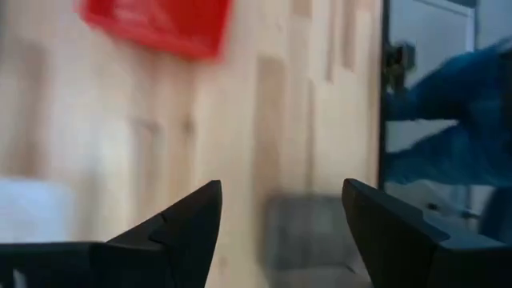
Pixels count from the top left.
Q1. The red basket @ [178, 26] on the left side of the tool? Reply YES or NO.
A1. YES

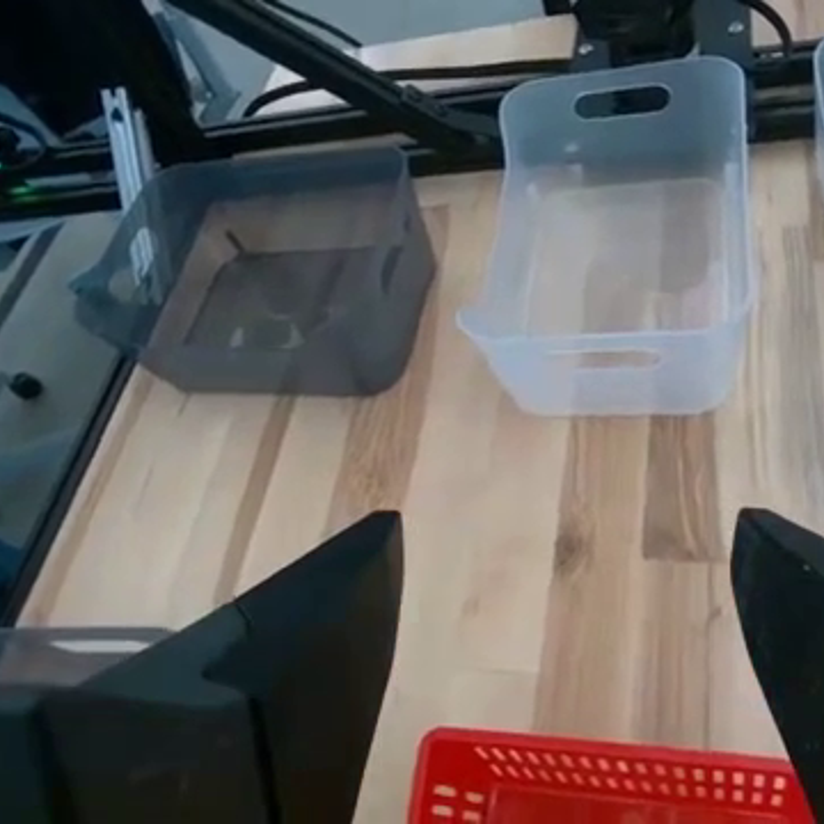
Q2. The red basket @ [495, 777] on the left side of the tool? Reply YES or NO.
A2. YES

